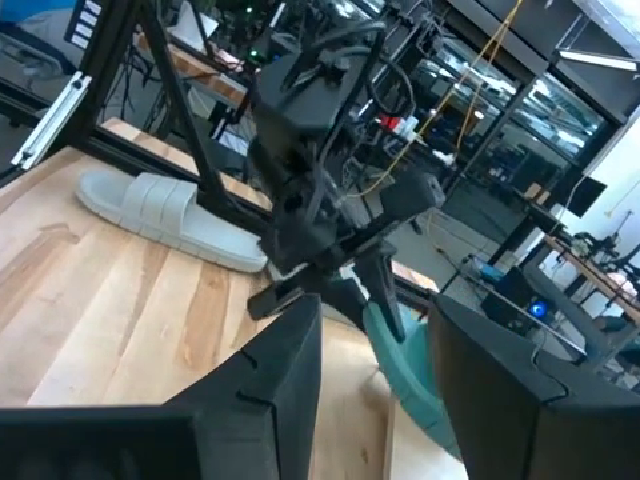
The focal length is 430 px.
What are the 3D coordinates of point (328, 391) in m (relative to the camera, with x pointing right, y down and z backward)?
(0.011, 0.176, -0.507)

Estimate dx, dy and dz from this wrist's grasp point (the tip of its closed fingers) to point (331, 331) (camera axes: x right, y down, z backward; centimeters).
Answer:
(0.0, 11.1, -50.8)

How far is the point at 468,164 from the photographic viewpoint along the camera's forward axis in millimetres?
4928

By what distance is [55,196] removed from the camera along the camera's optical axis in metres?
0.532

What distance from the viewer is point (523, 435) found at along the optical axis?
0.061m

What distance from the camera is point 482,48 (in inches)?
176.27

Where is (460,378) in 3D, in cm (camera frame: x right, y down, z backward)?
(2.7, 2.7, -8.3)

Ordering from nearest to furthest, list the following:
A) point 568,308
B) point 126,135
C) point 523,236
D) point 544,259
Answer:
1. point 126,135
2. point 568,308
3. point 544,259
4. point 523,236

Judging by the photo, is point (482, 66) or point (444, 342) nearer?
point (444, 342)

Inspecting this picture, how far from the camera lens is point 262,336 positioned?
83mm

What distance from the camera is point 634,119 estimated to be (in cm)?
458.9

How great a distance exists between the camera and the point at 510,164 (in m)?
4.866

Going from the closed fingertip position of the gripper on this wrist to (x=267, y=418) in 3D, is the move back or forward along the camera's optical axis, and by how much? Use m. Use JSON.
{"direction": "back", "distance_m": 0.050}

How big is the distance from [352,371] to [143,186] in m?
0.354

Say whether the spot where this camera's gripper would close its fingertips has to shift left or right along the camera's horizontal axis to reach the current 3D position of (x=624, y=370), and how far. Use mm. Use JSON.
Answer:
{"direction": "right", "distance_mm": 2252}

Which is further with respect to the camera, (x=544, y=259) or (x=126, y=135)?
(x=544, y=259)

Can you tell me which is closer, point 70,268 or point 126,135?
point 70,268

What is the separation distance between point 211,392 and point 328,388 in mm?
474

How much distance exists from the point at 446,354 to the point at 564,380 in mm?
30

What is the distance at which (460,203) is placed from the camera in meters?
5.034

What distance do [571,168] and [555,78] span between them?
40.81 inches

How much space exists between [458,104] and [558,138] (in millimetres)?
1232

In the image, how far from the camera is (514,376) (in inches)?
2.48

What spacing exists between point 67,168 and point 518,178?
199.18 inches

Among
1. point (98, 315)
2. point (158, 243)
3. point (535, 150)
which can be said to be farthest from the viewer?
point (535, 150)

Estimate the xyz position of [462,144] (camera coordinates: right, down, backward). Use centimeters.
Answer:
(162.3, -108.8, -486.1)

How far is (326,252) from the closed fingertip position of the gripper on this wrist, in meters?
0.235
